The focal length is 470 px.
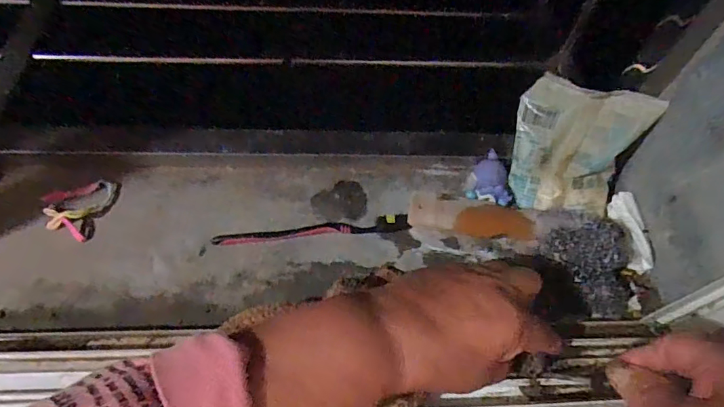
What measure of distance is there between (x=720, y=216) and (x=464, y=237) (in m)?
0.204

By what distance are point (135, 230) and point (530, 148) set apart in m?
0.387

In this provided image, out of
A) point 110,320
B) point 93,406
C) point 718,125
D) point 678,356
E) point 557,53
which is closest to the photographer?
point 93,406

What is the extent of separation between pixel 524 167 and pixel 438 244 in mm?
115

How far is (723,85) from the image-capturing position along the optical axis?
0.359m

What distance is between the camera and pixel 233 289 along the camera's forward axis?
423mm

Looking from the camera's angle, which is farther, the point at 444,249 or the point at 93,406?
the point at 444,249

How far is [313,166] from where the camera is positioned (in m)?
0.499

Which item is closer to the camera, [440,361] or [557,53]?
[440,361]

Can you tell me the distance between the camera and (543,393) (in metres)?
0.366

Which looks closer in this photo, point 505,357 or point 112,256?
point 505,357

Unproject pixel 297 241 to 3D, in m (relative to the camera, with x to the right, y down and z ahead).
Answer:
(-0.061, 0.036, 0.451)

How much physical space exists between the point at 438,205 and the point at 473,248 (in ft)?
0.175

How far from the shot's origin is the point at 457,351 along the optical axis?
11.44 inches

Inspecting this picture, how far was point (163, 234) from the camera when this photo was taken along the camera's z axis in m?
0.447

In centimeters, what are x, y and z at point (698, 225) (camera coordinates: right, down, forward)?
(27.3, 1.8, 38.5)

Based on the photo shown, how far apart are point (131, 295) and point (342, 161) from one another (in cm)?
23.7

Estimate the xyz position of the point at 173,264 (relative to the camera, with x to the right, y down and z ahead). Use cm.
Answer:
(-17.2, 5.6, 43.3)

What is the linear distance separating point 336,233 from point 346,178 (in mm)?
72

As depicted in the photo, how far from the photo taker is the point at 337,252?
0.448 metres

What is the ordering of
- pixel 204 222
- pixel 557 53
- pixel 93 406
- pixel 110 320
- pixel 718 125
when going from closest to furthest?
1. pixel 93 406
2. pixel 718 125
3. pixel 110 320
4. pixel 204 222
5. pixel 557 53

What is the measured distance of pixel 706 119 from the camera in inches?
14.77

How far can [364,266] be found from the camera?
44.6 cm
